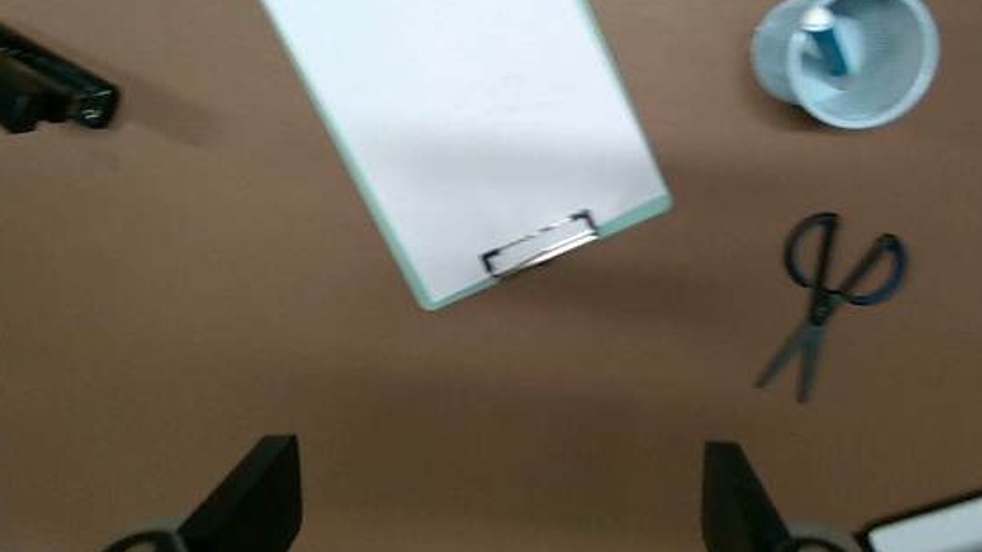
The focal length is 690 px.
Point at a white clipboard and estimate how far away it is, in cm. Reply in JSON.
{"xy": [428, 9], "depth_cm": 51.7}
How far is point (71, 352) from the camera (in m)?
0.592
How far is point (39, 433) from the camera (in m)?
0.611
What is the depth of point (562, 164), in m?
0.539
